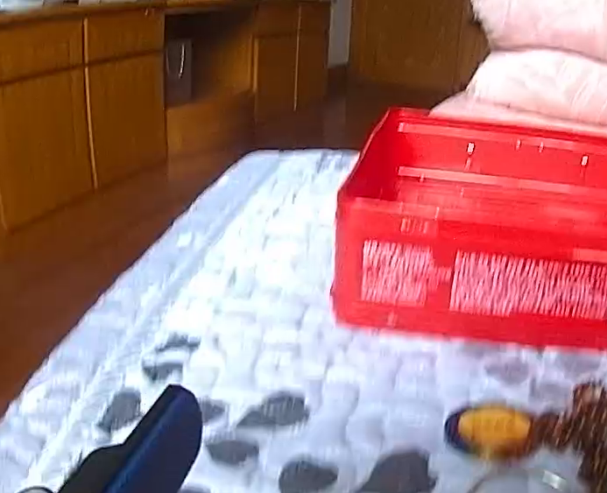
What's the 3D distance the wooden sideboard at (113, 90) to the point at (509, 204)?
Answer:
156 centimetres
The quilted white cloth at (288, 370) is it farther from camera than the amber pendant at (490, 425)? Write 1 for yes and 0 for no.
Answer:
1
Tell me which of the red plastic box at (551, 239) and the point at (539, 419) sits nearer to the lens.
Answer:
The point at (539, 419)
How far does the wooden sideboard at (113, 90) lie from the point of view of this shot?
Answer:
167 centimetres
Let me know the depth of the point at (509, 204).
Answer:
43 centimetres
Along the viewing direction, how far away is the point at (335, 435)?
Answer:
20 centimetres
